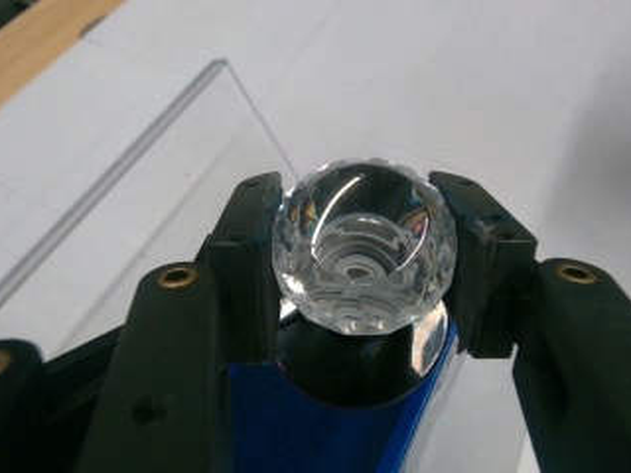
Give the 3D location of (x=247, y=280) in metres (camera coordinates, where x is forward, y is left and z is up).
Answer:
(0.080, 0.012, -0.008)

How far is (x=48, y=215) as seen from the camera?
0.790 ft

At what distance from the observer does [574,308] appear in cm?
6.5

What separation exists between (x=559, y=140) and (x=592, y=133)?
0.021 metres

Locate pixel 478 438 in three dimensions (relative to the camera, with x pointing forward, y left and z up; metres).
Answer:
(0.171, -0.067, -0.083)

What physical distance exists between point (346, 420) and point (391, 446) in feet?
0.063

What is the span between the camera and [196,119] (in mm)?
268

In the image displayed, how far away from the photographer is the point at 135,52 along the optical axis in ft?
0.994

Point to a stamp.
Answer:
(363, 259)

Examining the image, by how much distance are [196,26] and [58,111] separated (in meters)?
0.111

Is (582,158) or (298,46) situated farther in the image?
(298,46)

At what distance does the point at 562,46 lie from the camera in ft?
0.911

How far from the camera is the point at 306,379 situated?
0.104 m

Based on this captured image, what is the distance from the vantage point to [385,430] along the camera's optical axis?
16.2 cm

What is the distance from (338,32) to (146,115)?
0.463 feet

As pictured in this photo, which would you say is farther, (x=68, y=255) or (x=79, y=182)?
(x=79, y=182)

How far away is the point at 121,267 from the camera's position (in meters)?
0.221
